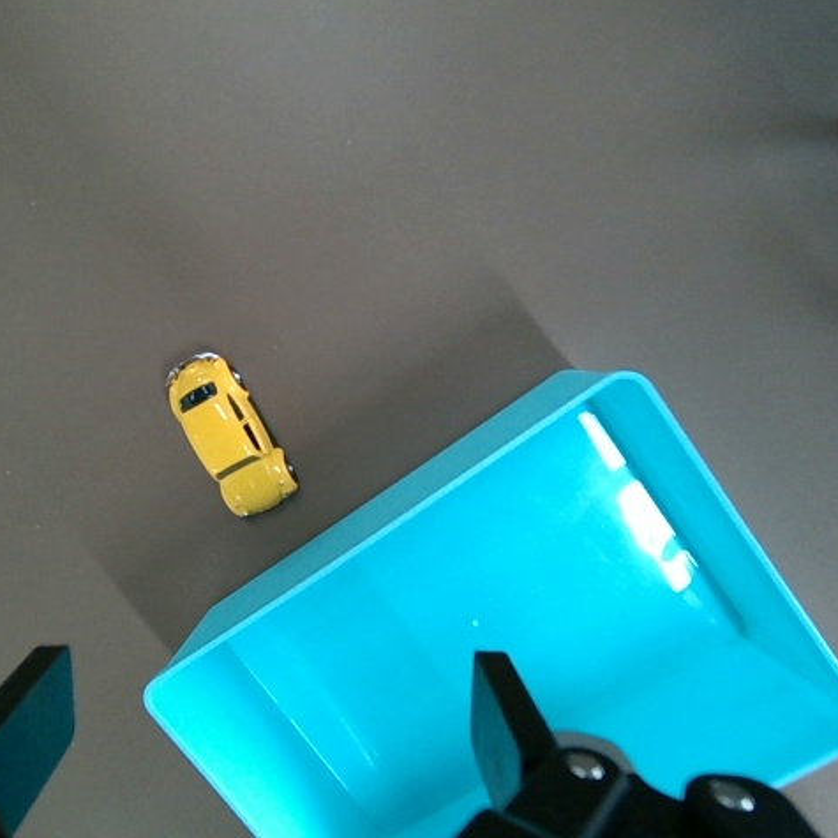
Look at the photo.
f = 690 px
Keeping the turquoise bin at <572, 538> where it is, which way must the yellow beetle car at <207, 396> be moved to reach it, right or left?
a) left
b) right
Answer:
b
What vertical direction in the picture is the yellow beetle car at <207, 396> from the turquoise bin at <572, 538>, up or down?
a) down
b) up
Answer:
b
If the gripper were moved 0.57 meters forward, would its fingertips pass beyond the yellow beetle car at <207, 396>?
a) No
b) Yes
Answer:
b
